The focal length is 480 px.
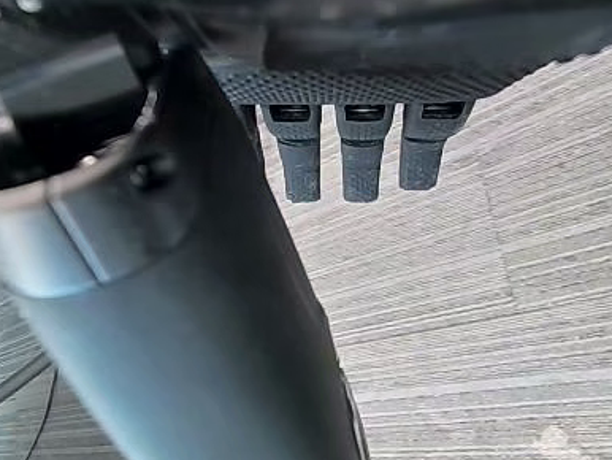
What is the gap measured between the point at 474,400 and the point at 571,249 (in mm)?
242

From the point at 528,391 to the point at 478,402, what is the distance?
0.072 metres

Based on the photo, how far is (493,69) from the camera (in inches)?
2.67

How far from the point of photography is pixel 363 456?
0.088 metres

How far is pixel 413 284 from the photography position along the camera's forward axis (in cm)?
73.2

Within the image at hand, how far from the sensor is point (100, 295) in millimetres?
50

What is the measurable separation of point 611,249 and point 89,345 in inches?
25.12

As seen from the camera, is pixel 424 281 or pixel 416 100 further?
pixel 424 281

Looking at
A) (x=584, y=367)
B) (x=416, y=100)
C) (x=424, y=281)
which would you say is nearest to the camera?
(x=416, y=100)

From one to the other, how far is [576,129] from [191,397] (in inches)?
26.28

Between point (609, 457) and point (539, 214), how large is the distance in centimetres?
30.0

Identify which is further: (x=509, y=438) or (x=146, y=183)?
(x=509, y=438)

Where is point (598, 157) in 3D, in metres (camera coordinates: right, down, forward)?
(0.361, -0.089, 0.578)

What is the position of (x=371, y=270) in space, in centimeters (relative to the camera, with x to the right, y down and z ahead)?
(10.6, 6.7, 78.4)

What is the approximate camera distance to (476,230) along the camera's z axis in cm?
67.3

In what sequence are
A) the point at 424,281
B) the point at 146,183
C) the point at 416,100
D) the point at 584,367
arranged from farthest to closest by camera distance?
the point at 424,281 → the point at 584,367 → the point at 416,100 → the point at 146,183

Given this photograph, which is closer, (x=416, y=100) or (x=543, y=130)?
(x=416, y=100)

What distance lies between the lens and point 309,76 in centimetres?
8.0

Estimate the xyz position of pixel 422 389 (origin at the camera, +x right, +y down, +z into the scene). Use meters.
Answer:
(0.172, 0.238, 0.705)

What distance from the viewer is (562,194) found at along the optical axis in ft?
1.979

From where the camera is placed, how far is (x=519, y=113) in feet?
2.134

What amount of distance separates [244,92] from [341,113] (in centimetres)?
4.1

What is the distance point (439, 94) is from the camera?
89 millimetres
